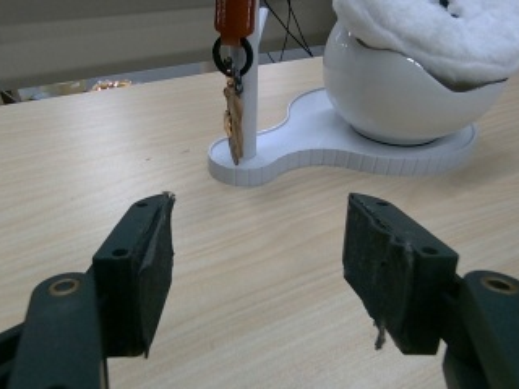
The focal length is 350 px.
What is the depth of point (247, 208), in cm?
24.0
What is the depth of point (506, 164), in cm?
28.7
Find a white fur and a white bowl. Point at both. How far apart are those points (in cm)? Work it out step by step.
White fur: at (471, 47), depth ≈ 22.4 cm
White bowl: at (398, 106), depth ≈ 24.3 cm
Gap in the image plane ≈ 5.1 cm
Depth gap = 24.3 − 22.4 = 1.9 cm
Total distance = √(gap in the image plane² + depth gap²) = √(5.1² + 1.9²) = 5.4 cm
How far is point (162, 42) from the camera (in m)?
1.40
